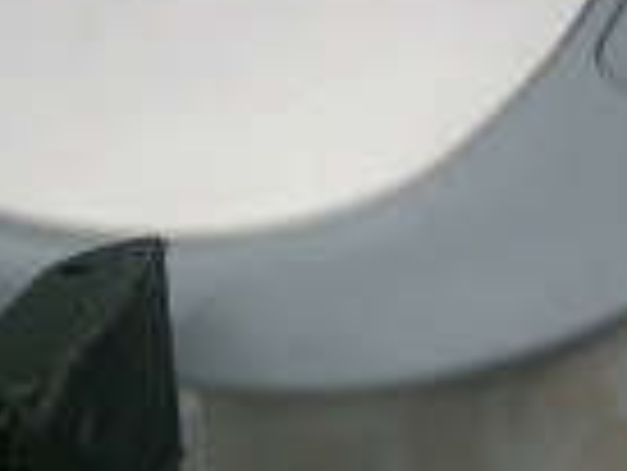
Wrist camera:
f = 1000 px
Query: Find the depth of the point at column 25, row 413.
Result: approx. 7.4 centimeters
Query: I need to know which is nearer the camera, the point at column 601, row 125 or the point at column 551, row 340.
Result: the point at column 551, row 340
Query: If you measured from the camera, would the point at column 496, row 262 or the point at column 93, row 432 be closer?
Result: the point at column 93, row 432
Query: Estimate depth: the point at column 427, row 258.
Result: approx. 12.9 centimeters
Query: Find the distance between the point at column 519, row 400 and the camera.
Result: approx. 12.6 centimeters
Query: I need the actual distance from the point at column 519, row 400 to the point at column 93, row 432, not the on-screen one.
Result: approx. 6.1 centimeters
